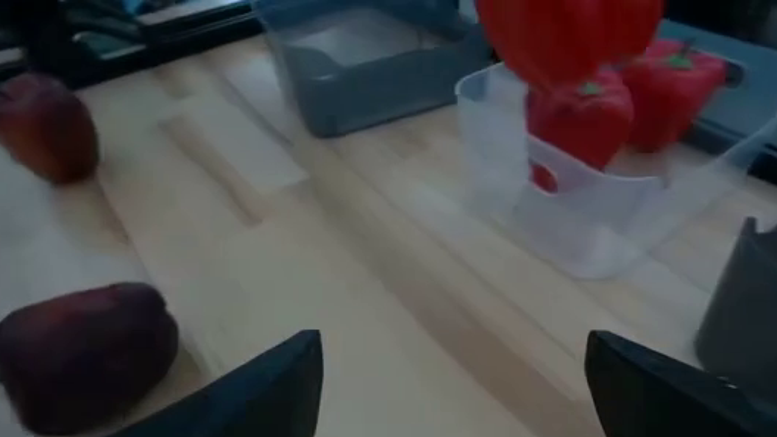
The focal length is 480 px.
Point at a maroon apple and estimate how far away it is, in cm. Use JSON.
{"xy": [33, 112], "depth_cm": 33.4}
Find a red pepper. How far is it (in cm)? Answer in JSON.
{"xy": [673, 78], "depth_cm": 31.4}
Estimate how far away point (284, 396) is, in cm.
8.1
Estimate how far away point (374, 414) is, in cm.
23.7
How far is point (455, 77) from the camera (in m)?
0.425
